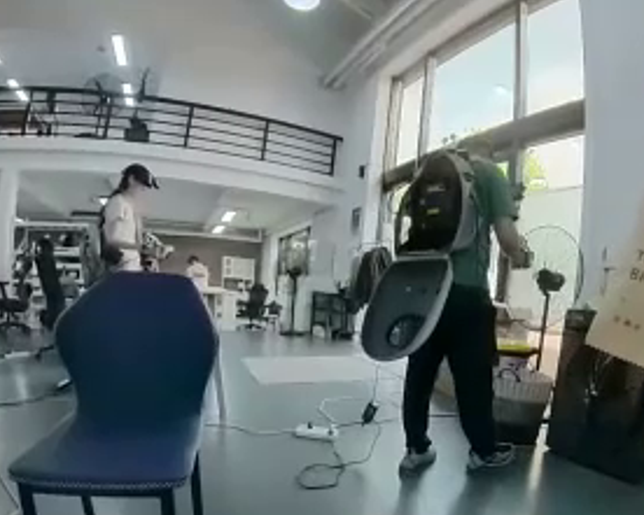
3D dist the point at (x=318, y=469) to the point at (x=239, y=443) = 1.5 feet
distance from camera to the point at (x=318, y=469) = 4.5 feet
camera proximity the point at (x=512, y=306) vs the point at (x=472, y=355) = The point at (x=472, y=355)
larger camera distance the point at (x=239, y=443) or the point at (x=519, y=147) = The point at (x=519, y=147)
